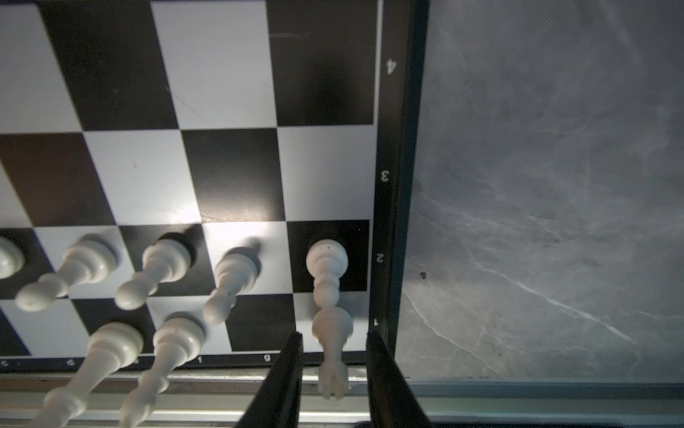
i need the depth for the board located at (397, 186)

8.7 cm

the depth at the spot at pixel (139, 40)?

7.0 cm

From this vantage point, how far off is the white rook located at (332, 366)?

8.5 cm

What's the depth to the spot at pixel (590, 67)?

8.8 cm

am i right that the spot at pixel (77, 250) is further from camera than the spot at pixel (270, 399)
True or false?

true

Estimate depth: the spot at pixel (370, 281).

10.1 cm

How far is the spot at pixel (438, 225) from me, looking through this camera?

11.0 cm

